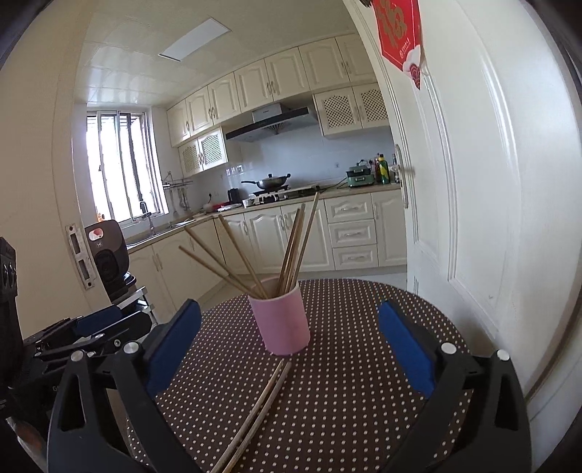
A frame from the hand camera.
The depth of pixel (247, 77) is 181 centimeters.
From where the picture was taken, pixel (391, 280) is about 172 centimeters away.
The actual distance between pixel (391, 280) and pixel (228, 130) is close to 224 centimeters.
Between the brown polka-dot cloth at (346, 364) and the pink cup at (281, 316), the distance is 12 centimeters.
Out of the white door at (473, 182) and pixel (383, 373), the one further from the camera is the white door at (473, 182).
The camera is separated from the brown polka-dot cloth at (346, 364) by 28 centimeters.
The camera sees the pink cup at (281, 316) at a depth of 30 centimeters.
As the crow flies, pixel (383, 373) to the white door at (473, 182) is 36 centimeters.
